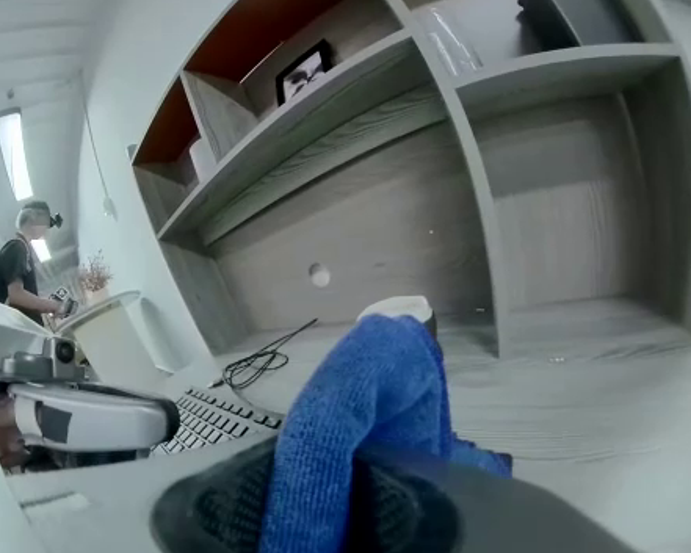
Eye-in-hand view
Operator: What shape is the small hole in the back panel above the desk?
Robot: Round
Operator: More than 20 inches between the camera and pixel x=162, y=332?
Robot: yes
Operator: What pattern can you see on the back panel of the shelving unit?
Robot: Grey wood grain
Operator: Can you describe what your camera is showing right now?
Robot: My gripper is holding a blue cloth over a pale desk with a keyboard and a black cable, beneath grey wooden shelves, while a person stands in the background on the left.
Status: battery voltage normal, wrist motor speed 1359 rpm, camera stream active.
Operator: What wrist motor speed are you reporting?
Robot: My wrist motor speed is 1359 rpm.
